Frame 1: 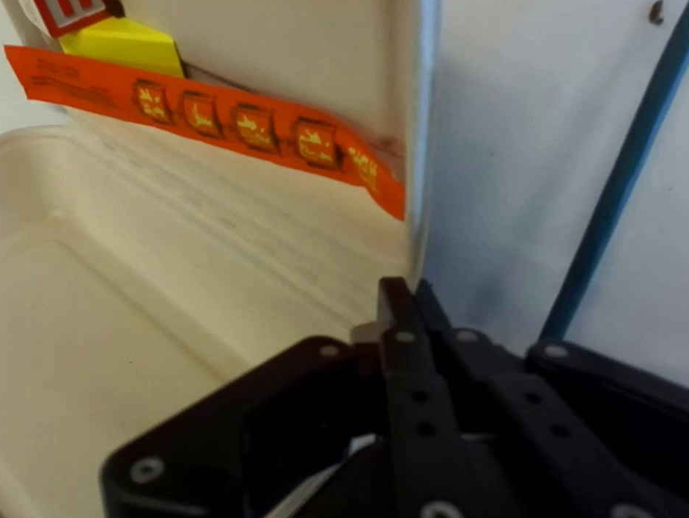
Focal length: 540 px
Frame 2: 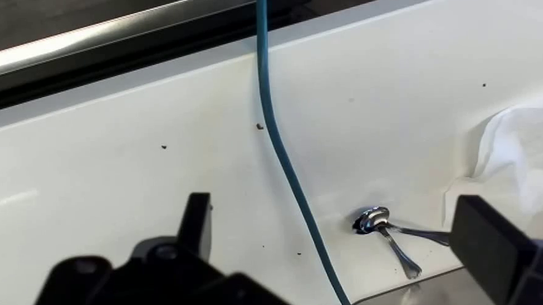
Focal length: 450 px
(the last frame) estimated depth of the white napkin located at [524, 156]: 54 cm
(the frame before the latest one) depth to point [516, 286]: 28 cm
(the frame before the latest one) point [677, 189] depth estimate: 24 cm
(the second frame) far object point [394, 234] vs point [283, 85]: point [394, 234]
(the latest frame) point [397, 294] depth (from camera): 61 cm
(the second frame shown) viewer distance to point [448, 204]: 54 cm
